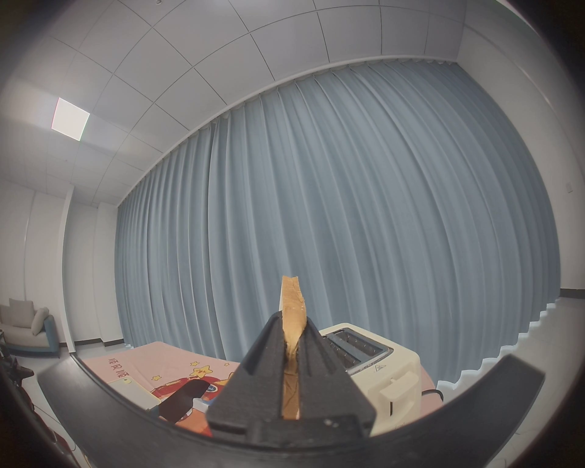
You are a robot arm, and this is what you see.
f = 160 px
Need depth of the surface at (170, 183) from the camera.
Roughly 159.7 cm.

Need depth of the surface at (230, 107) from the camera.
Roughly 146.5 cm.

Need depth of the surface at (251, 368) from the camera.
Roughly 4.8 cm.

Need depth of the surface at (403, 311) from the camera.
Roughly 72.2 cm.

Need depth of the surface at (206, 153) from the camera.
Roughly 142.9 cm.

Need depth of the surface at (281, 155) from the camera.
Roughly 114.0 cm.

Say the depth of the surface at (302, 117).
114.2 cm.

